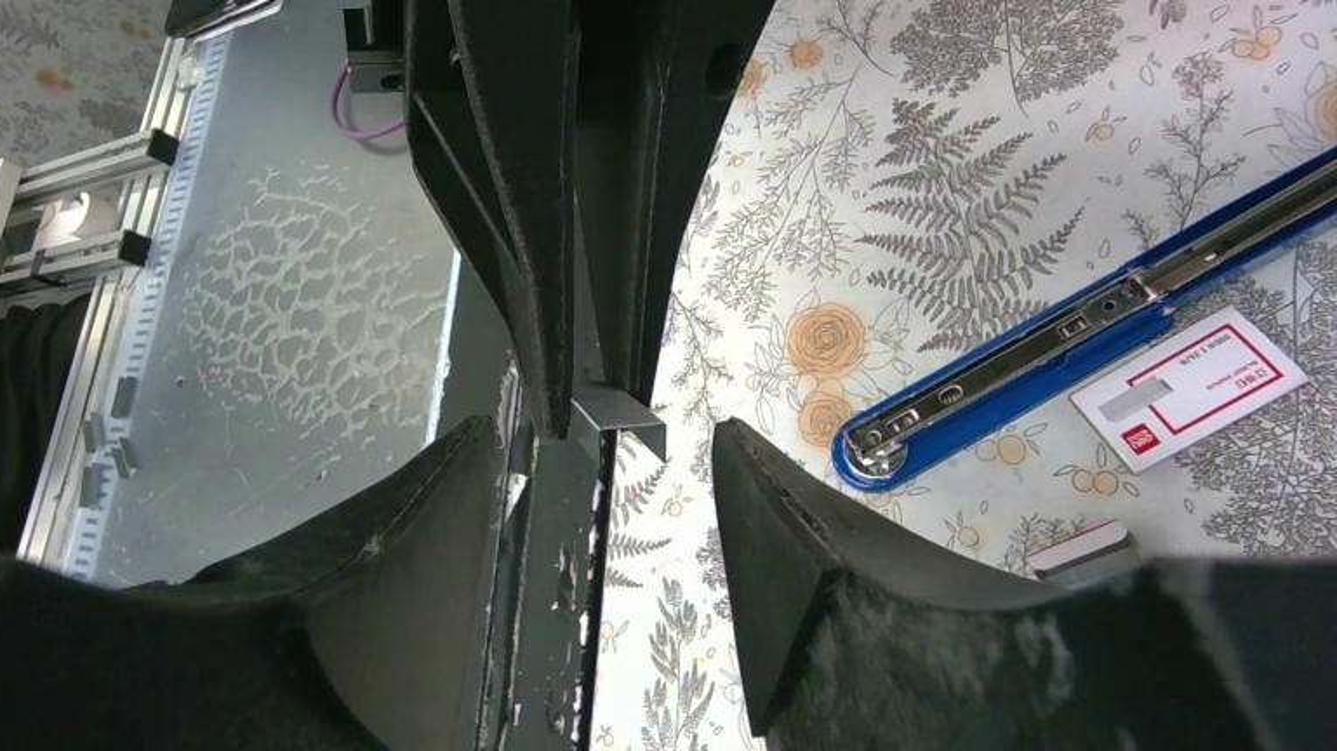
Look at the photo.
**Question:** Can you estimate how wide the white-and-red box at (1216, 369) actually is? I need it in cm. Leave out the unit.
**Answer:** 3.9

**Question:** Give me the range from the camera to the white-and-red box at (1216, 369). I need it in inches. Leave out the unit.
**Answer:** 11.5

